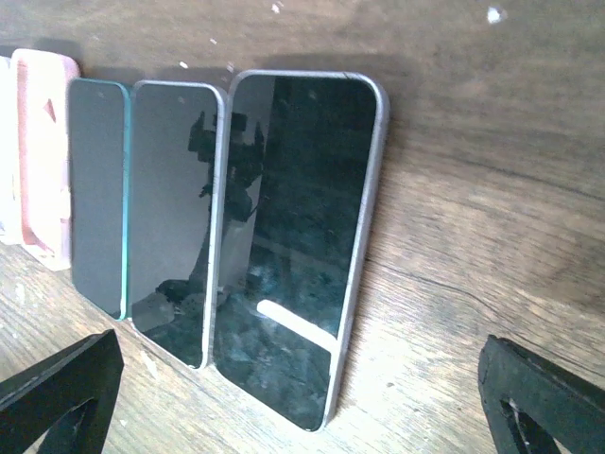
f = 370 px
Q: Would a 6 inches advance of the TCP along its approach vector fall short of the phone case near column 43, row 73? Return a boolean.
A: True
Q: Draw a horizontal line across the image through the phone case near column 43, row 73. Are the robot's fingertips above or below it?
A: Below
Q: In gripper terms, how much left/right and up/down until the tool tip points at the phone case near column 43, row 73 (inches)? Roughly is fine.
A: Left: 7 inches, up: 2 inches
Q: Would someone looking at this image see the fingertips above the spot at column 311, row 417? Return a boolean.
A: True
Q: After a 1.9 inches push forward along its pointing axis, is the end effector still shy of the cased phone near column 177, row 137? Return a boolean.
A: True
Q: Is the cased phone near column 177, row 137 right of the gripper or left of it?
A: Left
